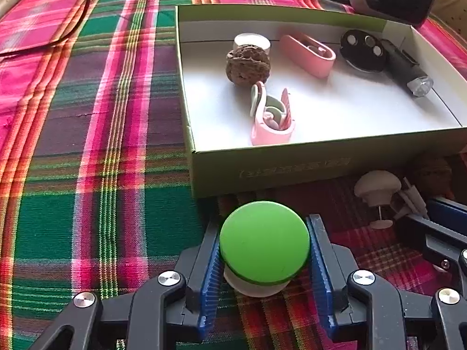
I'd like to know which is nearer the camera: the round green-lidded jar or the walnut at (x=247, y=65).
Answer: The round green-lidded jar.
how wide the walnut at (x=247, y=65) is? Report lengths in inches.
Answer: Approx. 1.1 inches.
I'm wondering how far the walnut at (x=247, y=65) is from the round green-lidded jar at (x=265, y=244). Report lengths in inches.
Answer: Approx. 4.5 inches.
